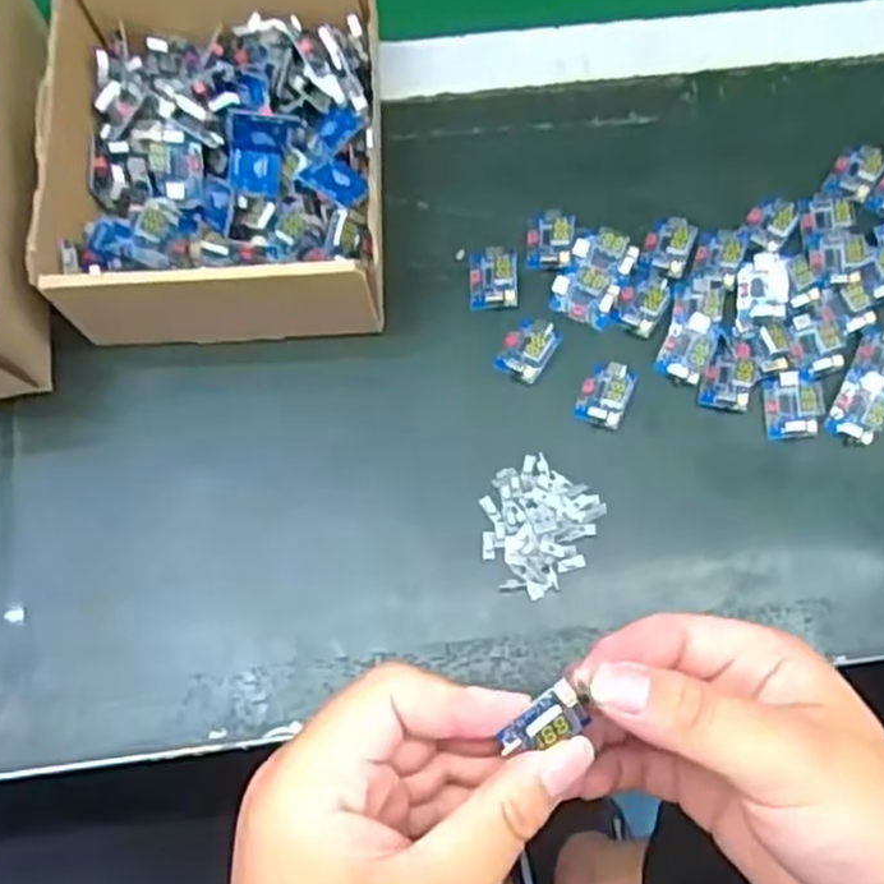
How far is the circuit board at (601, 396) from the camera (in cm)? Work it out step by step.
Edges: (618, 362), (592, 425)
True span ≈ 3.1 cm
Span in pixels = sqrt((618 - 592)^2 + (425 - 362)^2) = 68 px
Focal length ≈ 890 px
Depth = focal length * true span / span in pixels = 890 * 3.1 / 68 = 40.6 cm
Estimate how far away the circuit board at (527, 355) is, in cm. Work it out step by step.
Edges: (543, 319), (512, 377)
True span ≈ 3.0 cm
Span in pixels = sqrt((543 - 512)^2 + (377 - 319)^2) = 66 px
Depth = focal length * true span / span in pixels = 890 * 3.0 / 66 = 40.5 cm
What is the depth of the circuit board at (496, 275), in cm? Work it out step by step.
Edges: (493, 247), (493, 310)
True span ≈ 3.0 cm
Span in pixels = 310 - 247 = 63 px
Depth = focal length * true span / span in pixels = 890 * 3.0 / 63 = 42.4 cm
